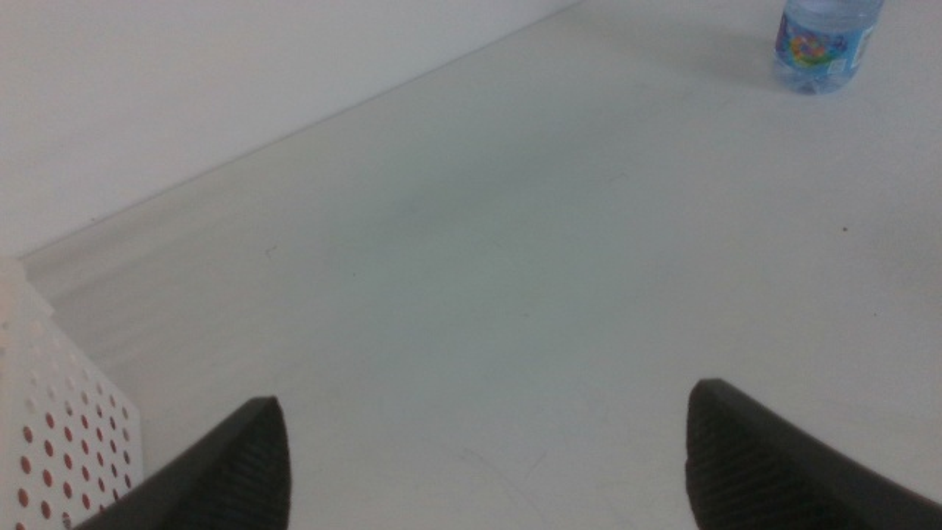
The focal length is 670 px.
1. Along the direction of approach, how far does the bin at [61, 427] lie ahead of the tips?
Approx. 190 mm.
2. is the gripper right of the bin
yes
